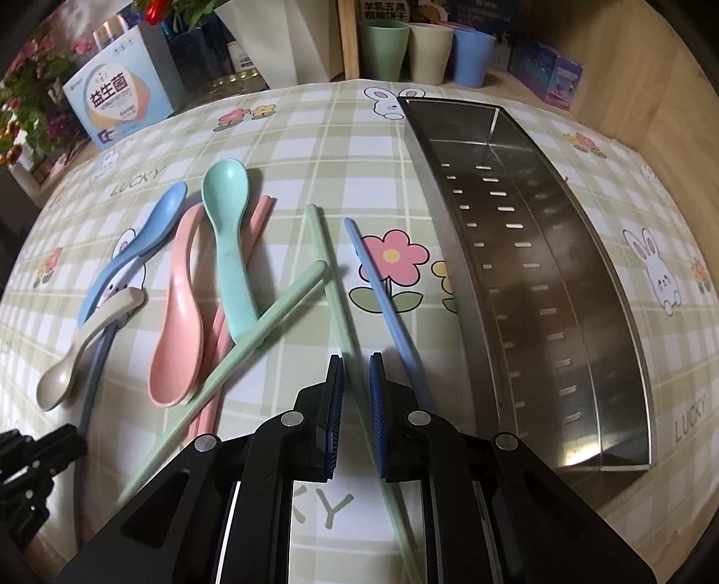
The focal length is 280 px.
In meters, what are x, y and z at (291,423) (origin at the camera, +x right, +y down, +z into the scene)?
(-0.019, 0.038, 0.073)

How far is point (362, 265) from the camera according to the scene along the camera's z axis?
6.07 inches

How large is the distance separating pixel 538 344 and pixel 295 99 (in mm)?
344

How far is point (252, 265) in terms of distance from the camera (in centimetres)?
15.8

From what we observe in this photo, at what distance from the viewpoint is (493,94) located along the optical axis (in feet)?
1.097

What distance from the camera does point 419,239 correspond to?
0.533 ft

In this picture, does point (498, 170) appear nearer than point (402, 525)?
No

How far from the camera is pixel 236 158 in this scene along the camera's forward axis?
0.217m

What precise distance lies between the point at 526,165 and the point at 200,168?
27.9cm

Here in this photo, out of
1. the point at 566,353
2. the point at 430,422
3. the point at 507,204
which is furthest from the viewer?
the point at 507,204

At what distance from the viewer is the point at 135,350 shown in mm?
134

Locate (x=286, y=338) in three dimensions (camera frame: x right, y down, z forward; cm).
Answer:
(-3.7, 2.3, 13.7)

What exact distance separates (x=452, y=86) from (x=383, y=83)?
0.142 m

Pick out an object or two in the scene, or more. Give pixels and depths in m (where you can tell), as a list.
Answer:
- chequered tablecloth (315, 148): 0.213 m
- long perforated steel tray (518, 252): 0.156 m
- light green chopstick (328, 275): 0.151 m
- printed box (118, 105)

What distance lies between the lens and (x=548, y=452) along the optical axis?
101mm

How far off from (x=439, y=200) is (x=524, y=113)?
0.952 feet

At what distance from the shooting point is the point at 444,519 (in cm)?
4.0

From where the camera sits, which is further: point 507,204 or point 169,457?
point 507,204
